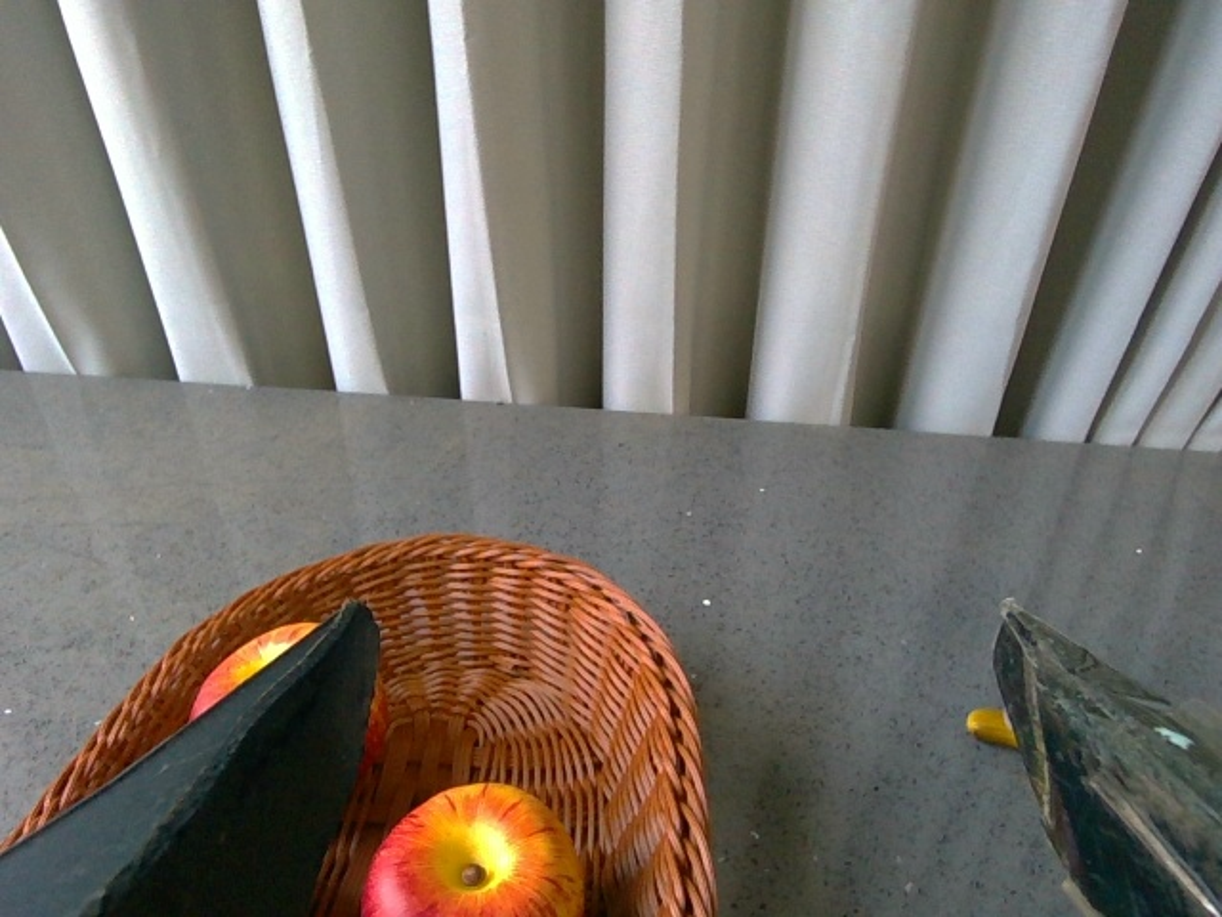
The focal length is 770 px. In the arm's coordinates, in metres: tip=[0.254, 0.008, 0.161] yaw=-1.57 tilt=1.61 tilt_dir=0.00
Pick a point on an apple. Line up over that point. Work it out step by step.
Apple: at (478, 851)
Where the gripper would land: below the image
Error right in the image ≈ -0.047 m
Error up in the image ≈ 0.081 m
Image right, in the arm's axes = (cos(yaw), sin(yaw)) = (cos(-1.57), sin(-1.57)) = (0.001, -1.000)
Image up, in the arm's axes = (-sin(yaw), cos(yaw)) = (1.000, 0.001)
Move = error right × image right + error up × image up = -0.047 × (0.001, -1.000) + 0.081 × (1.000, 0.001) = (0.081, 0.047) m
Goal = tip + move = (0.254, 0.008) + (0.081, 0.047) = (0.335, 0.055) m
Distance to move = √(0.081² + 0.047²) = 0.094 m
Lined up already (within 0.02 m)? 0.094 ≥ 0.02, so no
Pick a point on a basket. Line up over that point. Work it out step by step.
Basket: at (527, 677)
Where the gripper would land: below the image
Error right in the image ≈ -0.044 m
Error up in the image ≈ 0.218 m
Image right, in the arm's axes = (cos(yaw), sin(yaw)) = (cos(-1.57), sin(-1.57)) = (0.001, -1.000)
Image up, in the arm's axes = (-sin(yaw), cos(yaw)) = (1.000, 0.001)
Move = error right × image right + error up × image up = -0.044 × (0.001, -1.000) + 0.218 × (1.000, 0.001) = (0.218, 0.044) m
Goal = tip + move = (0.254, 0.008) + (0.218, 0.044) = (0.472, 0.052) m
Distance to move = √(0.218² + 0.044²) = 0.222 m
Lined up already (within 0.02 m)? 0.222 ≥ 0.02, so no
